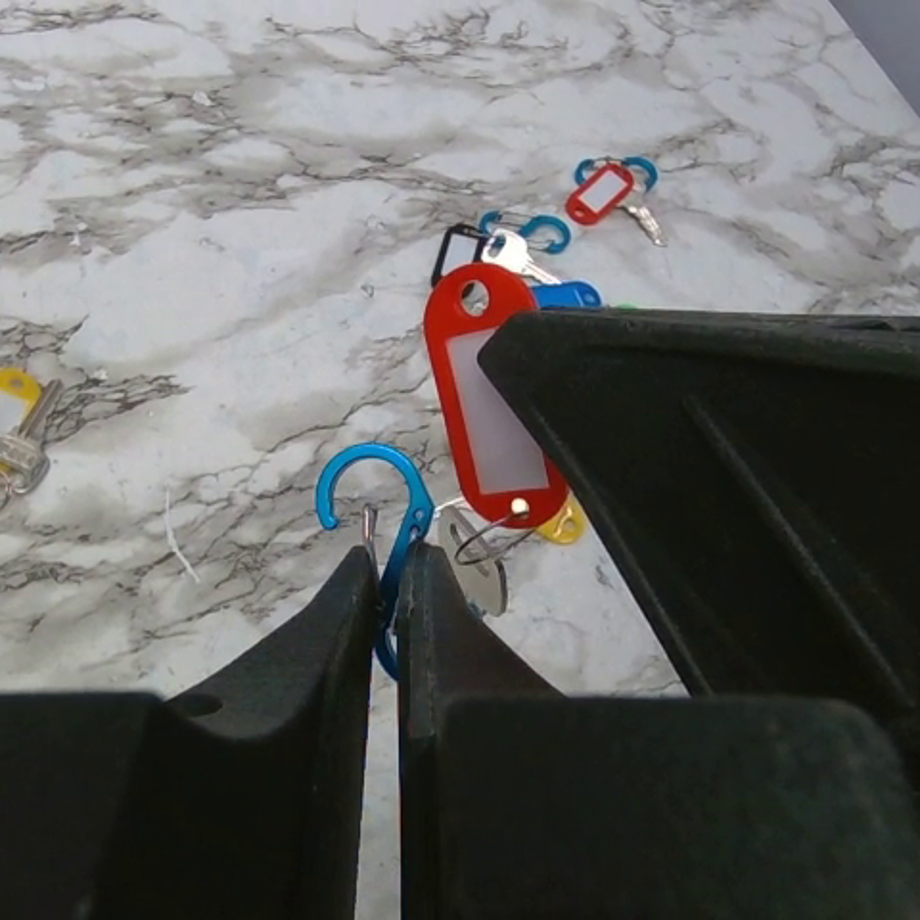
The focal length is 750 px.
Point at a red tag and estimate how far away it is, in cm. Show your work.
Location: (505, 468)
Edges: (470, 265), (516, 527)
Size in the image = √((516 - 470)² + (527 - 265)²) = 266 px
Actual size ≈ 5.0 cm
Depth = focal length · actual size / size in the image = 750 · 5.0 / 266 = 14.1 cm
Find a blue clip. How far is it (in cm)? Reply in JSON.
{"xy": [414, 531], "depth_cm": 14.8}
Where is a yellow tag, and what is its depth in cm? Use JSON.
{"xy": [6, 397], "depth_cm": 30.4}
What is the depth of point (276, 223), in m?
0.381
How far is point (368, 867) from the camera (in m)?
0.084
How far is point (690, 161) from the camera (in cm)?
47.3
